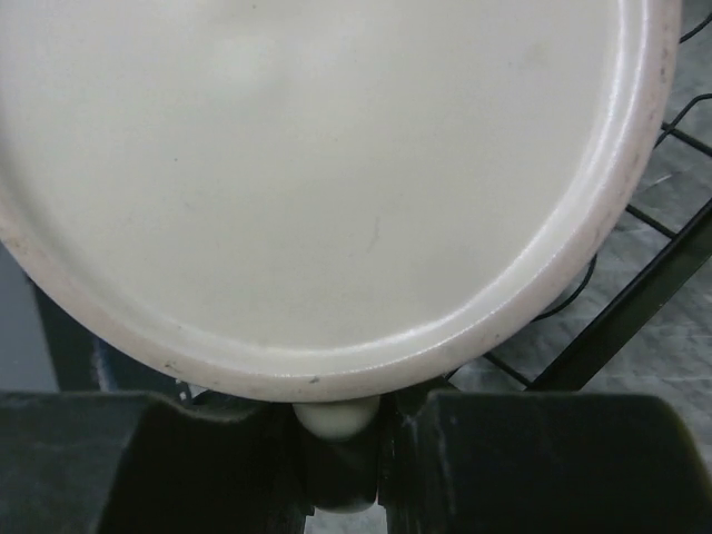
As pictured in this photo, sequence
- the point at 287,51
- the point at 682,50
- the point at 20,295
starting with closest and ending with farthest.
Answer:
1. the point at 287,51
2. the point at 682,50
3. the point at 20,295

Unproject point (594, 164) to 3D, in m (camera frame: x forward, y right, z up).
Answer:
(0.061, 0.032, 0.014)

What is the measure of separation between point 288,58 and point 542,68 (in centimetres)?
3.5

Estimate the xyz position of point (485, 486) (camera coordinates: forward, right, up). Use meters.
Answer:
(0.030, 0.008, -0.015)

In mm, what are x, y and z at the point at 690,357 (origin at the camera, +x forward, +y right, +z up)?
(199, 150, -43)

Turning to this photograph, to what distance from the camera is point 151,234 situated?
62 mm

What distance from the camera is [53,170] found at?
0.208 ft

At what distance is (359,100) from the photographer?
6.0 cm

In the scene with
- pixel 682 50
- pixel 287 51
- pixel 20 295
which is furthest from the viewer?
pixel 20 295

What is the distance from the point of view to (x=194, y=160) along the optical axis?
61mm

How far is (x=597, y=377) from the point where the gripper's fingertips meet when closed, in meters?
0.140

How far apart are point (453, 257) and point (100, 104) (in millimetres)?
55

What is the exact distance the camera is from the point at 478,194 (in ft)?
0.201

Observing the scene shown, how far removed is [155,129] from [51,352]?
0.385m

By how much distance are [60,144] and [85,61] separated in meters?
0.012

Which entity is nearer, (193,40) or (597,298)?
(193,40)

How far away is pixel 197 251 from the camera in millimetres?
62

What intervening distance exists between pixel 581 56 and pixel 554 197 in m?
0.020

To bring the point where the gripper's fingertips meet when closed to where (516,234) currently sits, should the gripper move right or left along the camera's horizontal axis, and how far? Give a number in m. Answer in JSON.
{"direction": "right", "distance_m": 0.027}

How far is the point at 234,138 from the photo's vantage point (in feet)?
0.199

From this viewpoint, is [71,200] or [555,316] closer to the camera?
[71,200]

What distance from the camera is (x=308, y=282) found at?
63 millimetres

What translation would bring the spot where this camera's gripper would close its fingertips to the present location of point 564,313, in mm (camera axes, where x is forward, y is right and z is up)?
(70, 106, -6)

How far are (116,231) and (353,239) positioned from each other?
3.4 centimetres

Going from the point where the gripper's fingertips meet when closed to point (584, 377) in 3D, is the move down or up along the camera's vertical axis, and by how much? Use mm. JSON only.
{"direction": "down", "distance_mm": 27}

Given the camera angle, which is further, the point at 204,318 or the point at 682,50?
the point at 682,50

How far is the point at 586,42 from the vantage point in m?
0.060
